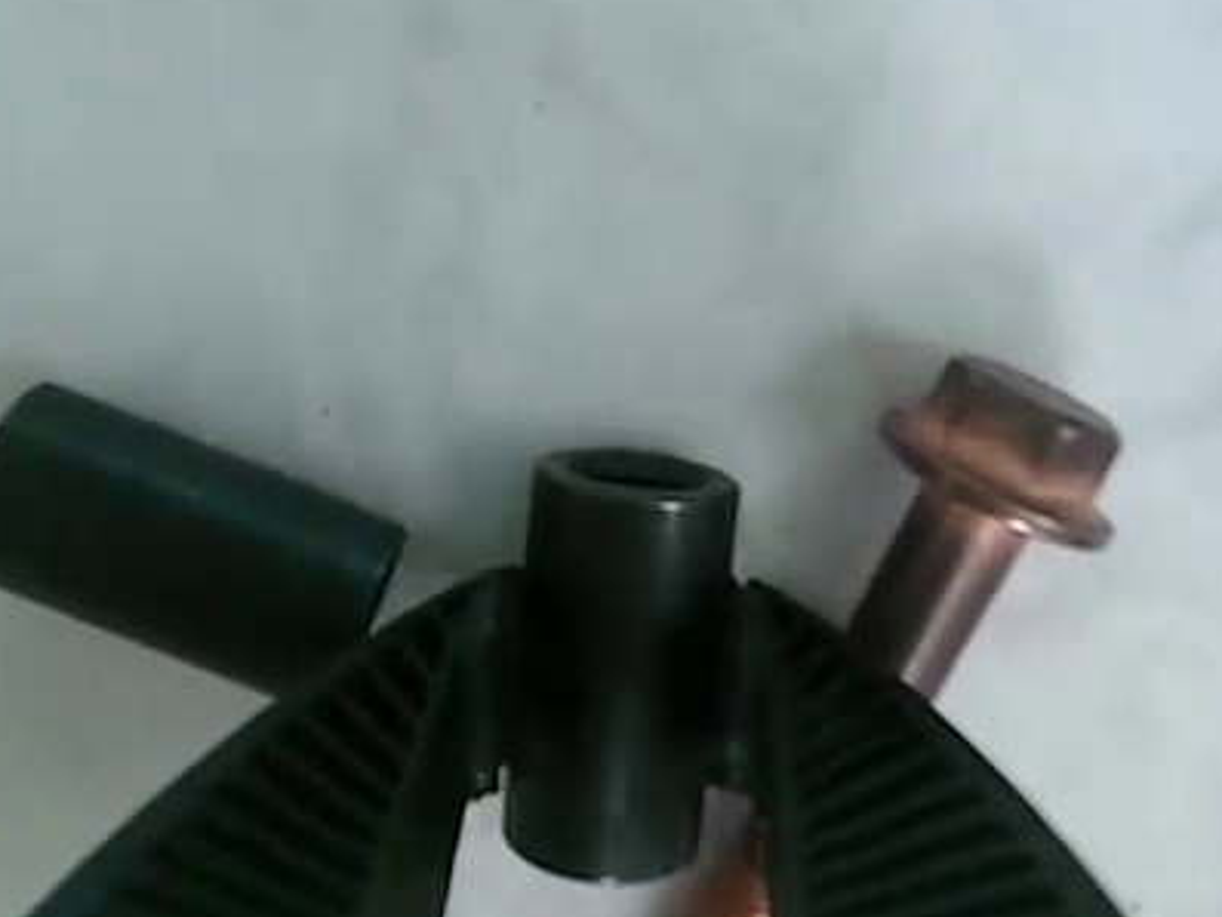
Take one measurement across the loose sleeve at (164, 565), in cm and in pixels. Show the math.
True size ≈ 2.1 cm
Edges: (135, 642), (211, 447)
Size in pixels = √((211 − 135)² + (642 − 447)²) = 209 px
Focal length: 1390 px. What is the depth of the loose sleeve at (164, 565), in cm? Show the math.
Depth = focal length × true size ÷ size in pixels = 1390 × 2.1 ÷ 209 = 14.0 cm
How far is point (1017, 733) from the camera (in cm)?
14.8
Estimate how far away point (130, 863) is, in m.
0.09
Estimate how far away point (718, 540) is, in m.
0.13
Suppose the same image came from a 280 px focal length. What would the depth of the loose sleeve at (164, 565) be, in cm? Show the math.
Depth = focal length × true size ÷ size in pixels = 280 × 2.1 ÷ 209 = 2.8 cm
